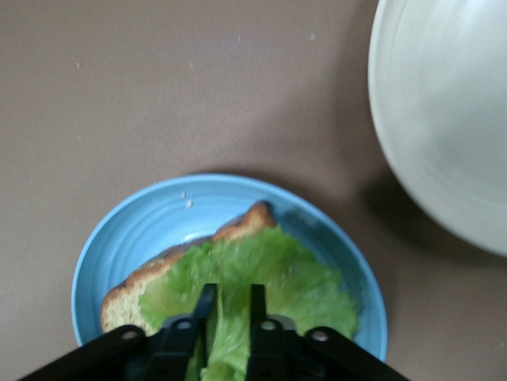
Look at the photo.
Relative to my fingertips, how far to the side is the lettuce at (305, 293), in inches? right: 1.5 inches
